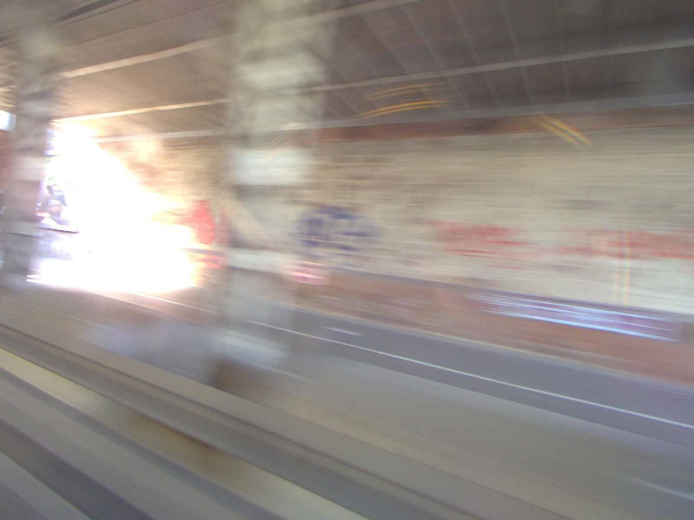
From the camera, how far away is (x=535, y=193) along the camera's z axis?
7.88m

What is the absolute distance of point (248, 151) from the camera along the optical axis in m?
2.89

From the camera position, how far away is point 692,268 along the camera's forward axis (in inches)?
265

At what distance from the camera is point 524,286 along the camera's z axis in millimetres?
7875

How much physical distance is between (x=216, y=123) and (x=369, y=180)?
264 inches

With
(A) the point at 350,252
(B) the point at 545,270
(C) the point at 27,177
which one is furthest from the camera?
(A) the point at 350,252

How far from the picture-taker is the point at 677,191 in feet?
22.6

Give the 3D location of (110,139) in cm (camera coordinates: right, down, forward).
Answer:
(-811, -396, 1454)

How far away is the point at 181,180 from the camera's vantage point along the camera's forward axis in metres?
12.7

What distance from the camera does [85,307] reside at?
372 cm

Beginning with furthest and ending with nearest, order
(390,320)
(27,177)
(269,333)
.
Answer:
(390,320)
(269,333)
(27,177)

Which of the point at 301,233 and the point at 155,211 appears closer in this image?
the point at 301,233

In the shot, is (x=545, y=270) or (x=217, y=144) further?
(x=545, y=270)

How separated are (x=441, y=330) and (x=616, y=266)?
3124 millimetres

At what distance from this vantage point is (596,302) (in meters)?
7.31

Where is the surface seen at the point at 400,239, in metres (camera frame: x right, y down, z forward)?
(1.12, -0.41, 9.12)

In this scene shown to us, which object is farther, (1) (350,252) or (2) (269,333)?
(1) (350,252)

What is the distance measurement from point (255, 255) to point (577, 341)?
634 cm

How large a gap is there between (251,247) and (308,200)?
7.25 meters

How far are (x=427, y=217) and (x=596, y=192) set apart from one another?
9.70ft

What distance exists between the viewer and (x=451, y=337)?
832 centimetres

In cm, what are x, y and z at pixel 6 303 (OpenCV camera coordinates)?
(-312, 38, 382)

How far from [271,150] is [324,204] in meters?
6.89
